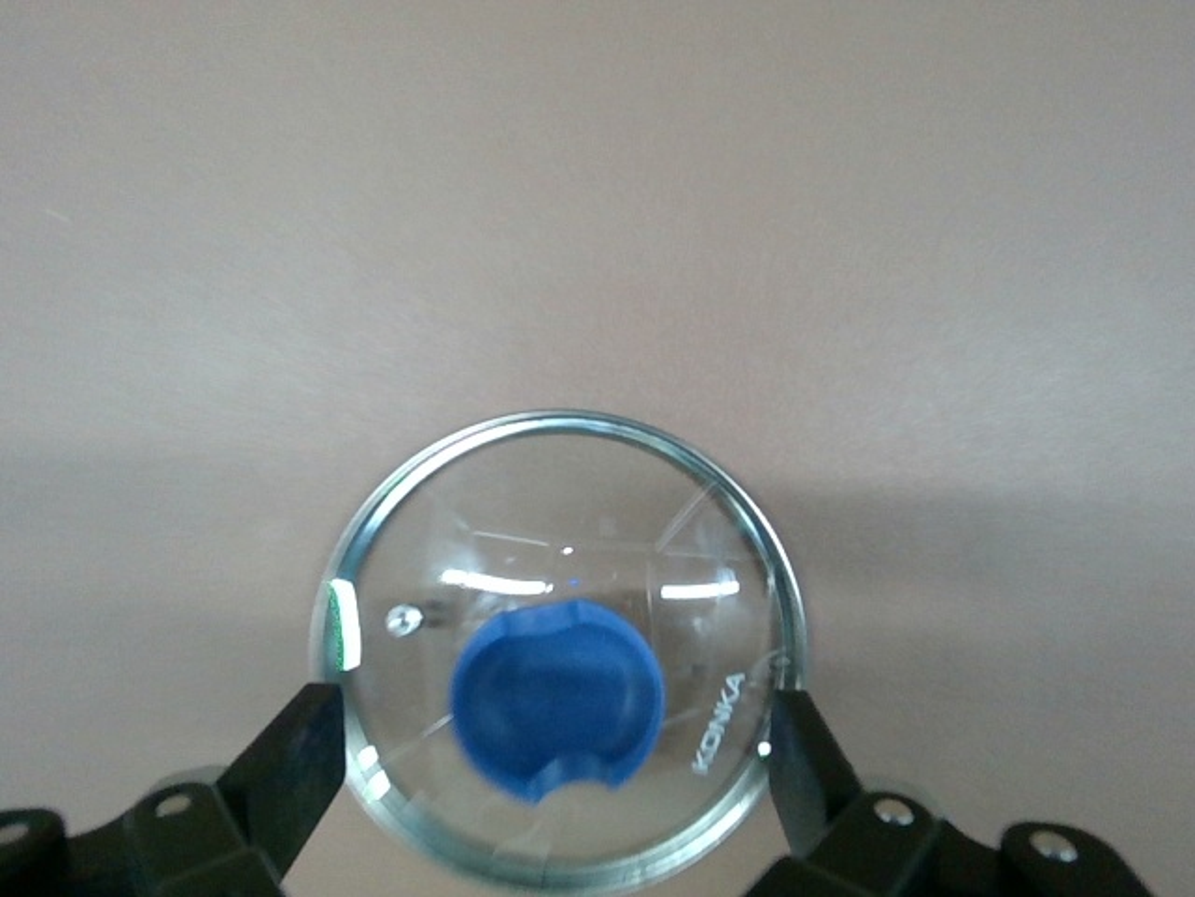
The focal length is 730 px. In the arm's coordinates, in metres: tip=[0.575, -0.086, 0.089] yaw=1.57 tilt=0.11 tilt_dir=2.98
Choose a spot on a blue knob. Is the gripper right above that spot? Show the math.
Blue knob: pixel (559, 703)
Where the gripper would land: (565, 672)
Gap right in the picture: about -0.003 m
Gap up in the picture: about -0.009 m
Picture right, in the arm's axes = (cos(yaw), sin(yaw)) = (cos(1.57), sin(1.57)) = (0.001, 1.000)
Picture up, in the arm's axes = (-sin(yaw), cos(yaw)) = (-1.000, 0.001)
Move = gap right * picture right + gap up * picture up = -0.003 * (0.001, 1.000) + (-0.009) * (-1.000, 0.001) = (0.009, -0.003) m
Target = tip + move = (0.575, -0.086) + (0.009, -0.003) = (0.584, -0.089) m
Length of the move = sqrt(0.009^2 + (-0.003)^2) = 0.009 m
Lined up (within 0.02 m)? 0.009 < 0.02, so yes
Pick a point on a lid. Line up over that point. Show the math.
Lid: pixel (562, 561)
Where the gripper would land: (565, 672)
Gap right in the picture: about -0.003 m
Gap up in the picture: about 0.027 m
Picture right, in the arm's axes = (cos(yaw), sin(yaw)) = (cos(1.57), sin(1.57)) = (0.001, 1.000)
Picture up, in the arm's axes = (-sin(yaw), cos(yaw)) = (-1.000, 0.001)
Move = gap right * picture right + gap up * picture up = -0.003 * (0.001, 1.000) + 0.027 * (-1.000, 0.001) = (-0.027, -0.003) m
Target = tip + move = (0.575, -0.086) + (-0.027, -0.003) = (0.548, -0.089) m
Length of the move = sqrt((-0.027)^2 + (-0.003)^2) = 0.027 m
Lined up before the move (within 0.02 m)? 0.027 >= 0.02, so no
